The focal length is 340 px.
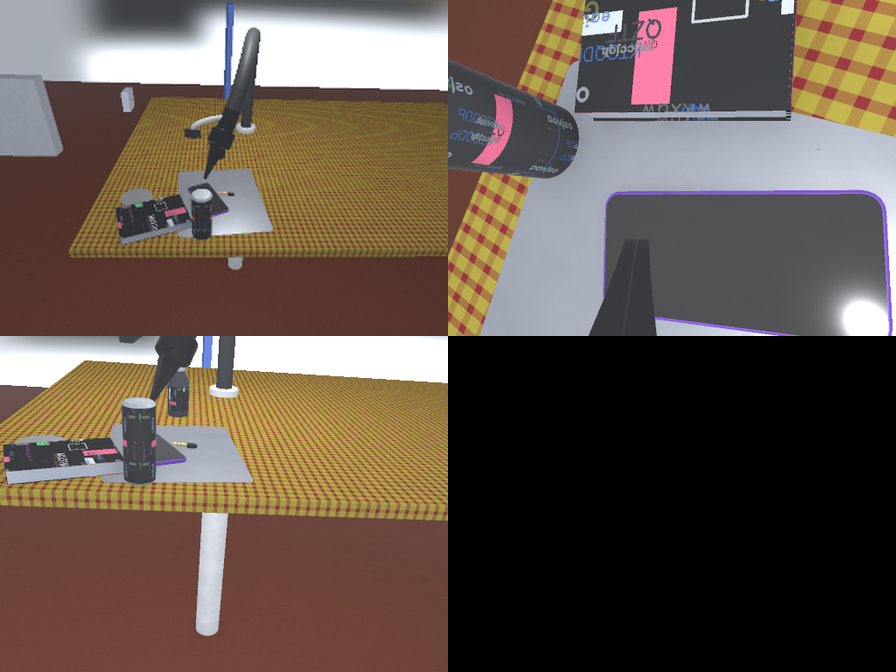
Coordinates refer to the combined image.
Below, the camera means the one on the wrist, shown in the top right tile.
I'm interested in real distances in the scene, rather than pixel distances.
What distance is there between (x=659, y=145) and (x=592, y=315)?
12.0 centimetres

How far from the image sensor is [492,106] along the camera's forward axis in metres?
0.167

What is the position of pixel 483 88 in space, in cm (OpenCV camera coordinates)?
(-9.2, -3.9, 16.5)

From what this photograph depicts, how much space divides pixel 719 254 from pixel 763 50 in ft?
0.366

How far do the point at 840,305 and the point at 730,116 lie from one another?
114 mm

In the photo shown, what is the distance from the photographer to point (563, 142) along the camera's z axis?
0.219 metres

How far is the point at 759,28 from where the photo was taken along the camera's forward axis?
0.597 feet

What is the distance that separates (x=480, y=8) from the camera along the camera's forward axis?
161.2 centimetres

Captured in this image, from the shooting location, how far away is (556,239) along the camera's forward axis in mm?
238

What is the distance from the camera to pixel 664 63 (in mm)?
198

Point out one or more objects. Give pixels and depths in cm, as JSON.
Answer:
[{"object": "book", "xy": [688, 43], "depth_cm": 19.5}, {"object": "can", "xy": [472, 120], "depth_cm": 15.7}, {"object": "phone", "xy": [763, 260], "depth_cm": 18.4}]

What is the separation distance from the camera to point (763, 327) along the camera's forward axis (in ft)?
0.592

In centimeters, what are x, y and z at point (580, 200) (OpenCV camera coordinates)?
(-6.3, 2.2, 23.5)

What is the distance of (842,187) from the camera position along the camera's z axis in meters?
0.182

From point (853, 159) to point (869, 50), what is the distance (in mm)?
59
